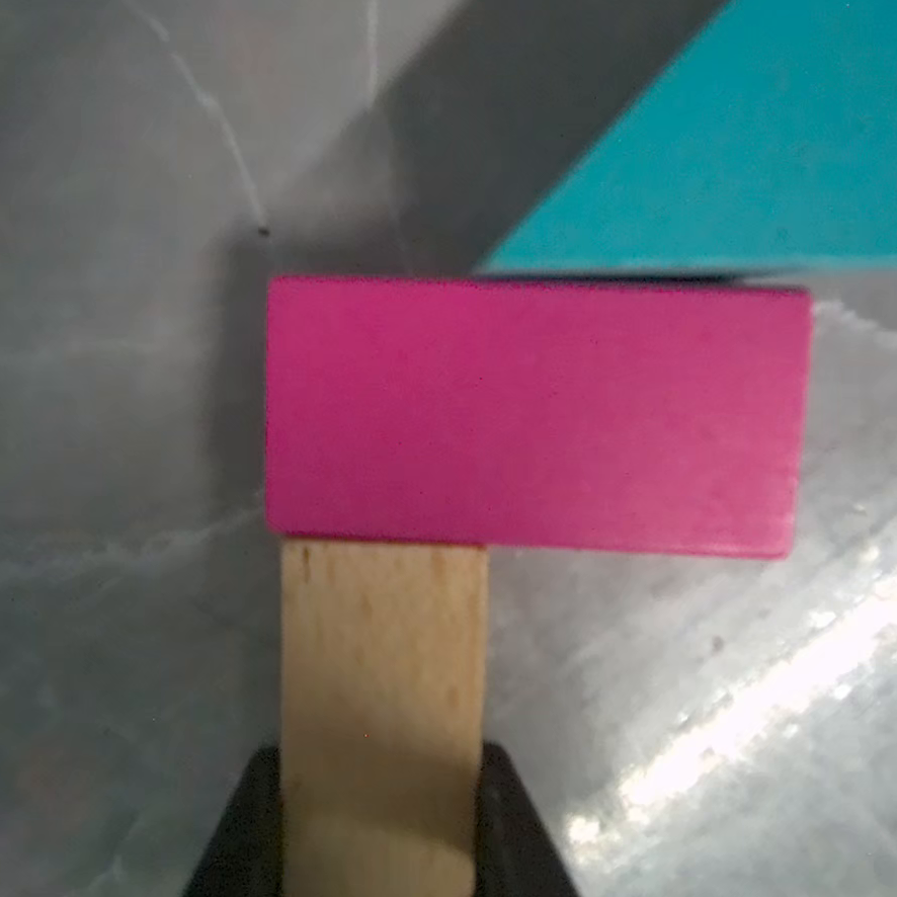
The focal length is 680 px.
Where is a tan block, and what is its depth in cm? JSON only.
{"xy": [381, 657], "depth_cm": 8.0}
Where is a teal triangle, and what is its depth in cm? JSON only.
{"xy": [806, 98], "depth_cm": 6.2}
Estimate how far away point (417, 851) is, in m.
0.08
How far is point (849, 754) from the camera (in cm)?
9.3
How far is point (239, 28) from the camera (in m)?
0.09
